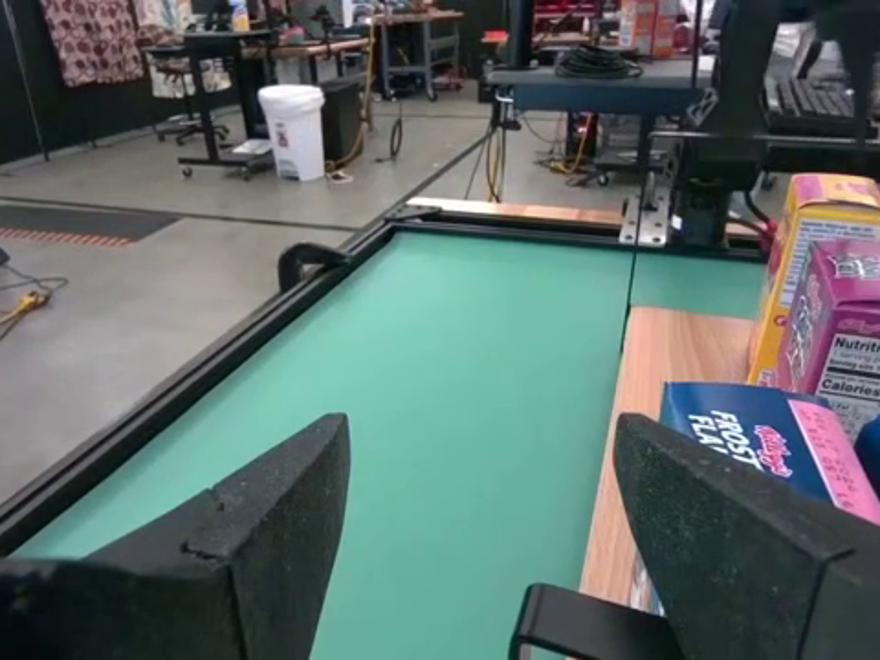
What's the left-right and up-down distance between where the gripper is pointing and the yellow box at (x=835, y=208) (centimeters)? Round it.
right by 19, then up by 1
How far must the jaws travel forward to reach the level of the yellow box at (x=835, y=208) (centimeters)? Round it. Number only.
21
